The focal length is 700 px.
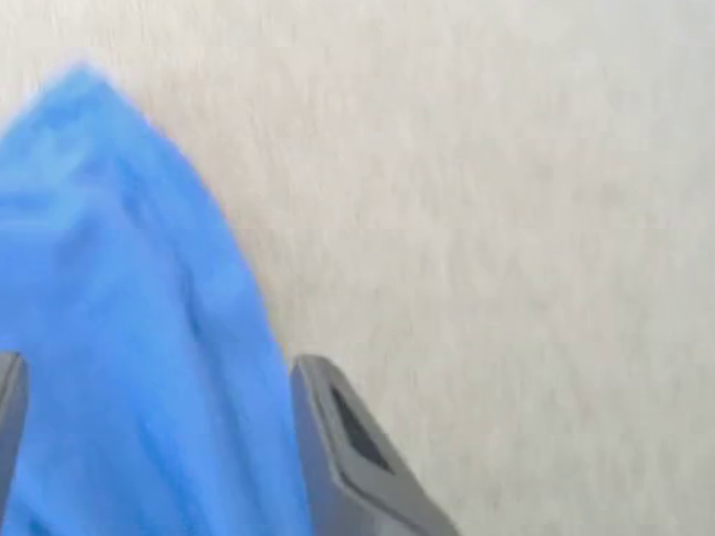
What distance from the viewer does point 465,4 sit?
33.3 cm

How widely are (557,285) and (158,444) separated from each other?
0.143 meters

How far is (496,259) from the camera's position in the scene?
25.9 cm

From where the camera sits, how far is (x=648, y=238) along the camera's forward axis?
266mm

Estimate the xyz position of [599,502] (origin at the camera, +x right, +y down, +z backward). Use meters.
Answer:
(0.065, 0.065, -0.210)

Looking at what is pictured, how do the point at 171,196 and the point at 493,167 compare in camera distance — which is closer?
the point at 171,196

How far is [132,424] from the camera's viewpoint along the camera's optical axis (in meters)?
0.179

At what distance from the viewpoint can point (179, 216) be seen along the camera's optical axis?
0.224m

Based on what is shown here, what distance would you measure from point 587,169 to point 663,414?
95 mm

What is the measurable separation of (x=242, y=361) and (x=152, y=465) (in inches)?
1.65

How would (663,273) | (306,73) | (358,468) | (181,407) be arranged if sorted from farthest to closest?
(306,73)
(663,273)
(181,407)
(358,468)

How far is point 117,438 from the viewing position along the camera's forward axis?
6.86 inches

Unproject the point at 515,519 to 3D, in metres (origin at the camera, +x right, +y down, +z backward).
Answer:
(0.042, 0.069, -0.204)

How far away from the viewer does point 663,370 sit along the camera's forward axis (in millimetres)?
236

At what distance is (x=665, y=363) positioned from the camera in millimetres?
238

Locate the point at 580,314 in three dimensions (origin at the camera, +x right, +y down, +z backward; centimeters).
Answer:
(6.8, 1.6, -24.7)

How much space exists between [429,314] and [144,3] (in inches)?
7.79

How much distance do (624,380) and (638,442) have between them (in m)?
0.020

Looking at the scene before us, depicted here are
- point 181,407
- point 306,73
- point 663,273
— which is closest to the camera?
point 181,407

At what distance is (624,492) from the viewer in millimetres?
213

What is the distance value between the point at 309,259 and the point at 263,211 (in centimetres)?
2.6

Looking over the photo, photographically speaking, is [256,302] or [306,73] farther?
[306,73]
